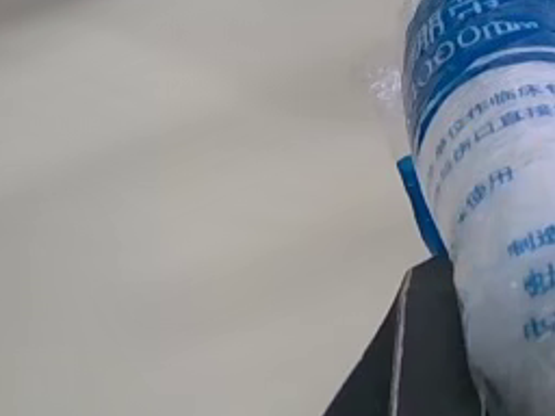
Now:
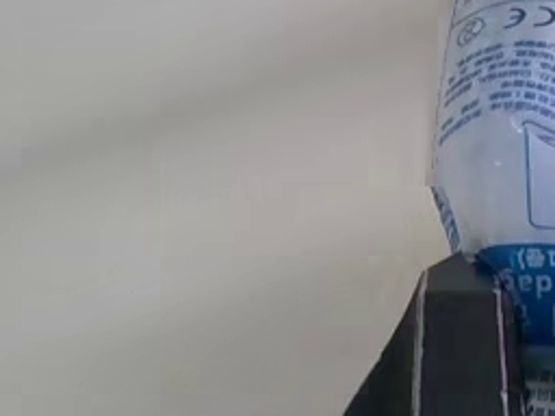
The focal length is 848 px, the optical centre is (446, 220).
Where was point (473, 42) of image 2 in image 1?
moved
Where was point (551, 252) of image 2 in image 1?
moved
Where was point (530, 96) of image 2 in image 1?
moved
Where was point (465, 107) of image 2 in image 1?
moved
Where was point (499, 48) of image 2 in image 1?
moved
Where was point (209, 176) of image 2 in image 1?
[277, 391]
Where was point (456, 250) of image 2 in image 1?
on the gripper
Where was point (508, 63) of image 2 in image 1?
moved
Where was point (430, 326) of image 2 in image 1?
on the gripper
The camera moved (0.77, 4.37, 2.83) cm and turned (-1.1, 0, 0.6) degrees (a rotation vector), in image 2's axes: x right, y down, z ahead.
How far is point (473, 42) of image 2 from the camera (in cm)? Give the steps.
Same point in image 1: it moved, so can't triangulate
Depth by eye ≈ 10.0 cm
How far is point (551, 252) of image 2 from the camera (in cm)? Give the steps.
Same point in image 1: it moved, so can't triangulate
Depth by eye ≈ 8.3 cm
